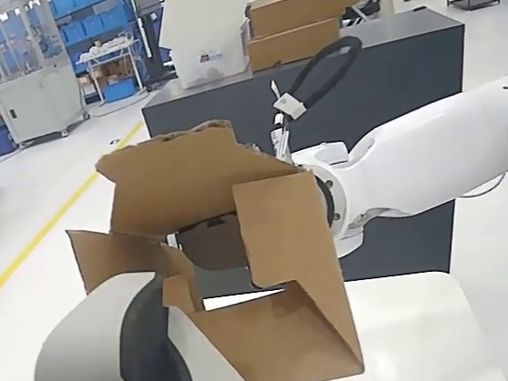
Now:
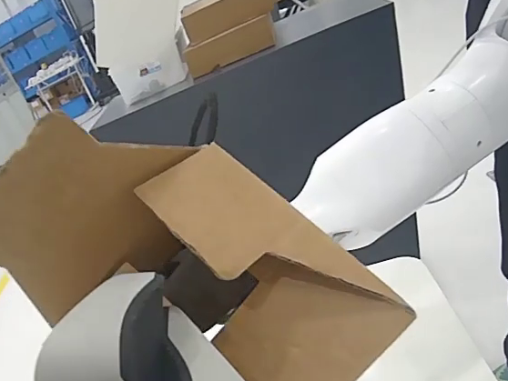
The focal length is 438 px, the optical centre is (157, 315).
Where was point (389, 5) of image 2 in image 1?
[459, 27]
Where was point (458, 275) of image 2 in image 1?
[482, 308]
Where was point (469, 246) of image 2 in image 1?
[497, 281]
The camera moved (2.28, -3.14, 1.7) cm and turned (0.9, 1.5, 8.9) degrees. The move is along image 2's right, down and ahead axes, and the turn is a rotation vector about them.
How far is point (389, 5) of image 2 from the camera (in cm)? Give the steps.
Match in image 1: (459, 27)
Lens distortion: too large to triangulate
Estimated depth ≈ 86.8 cm
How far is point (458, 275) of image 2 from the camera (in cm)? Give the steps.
Match in image 1: (482, 308)
Lens distortion: too large to triangulate
Estimated depth ≈ 143.1 cm
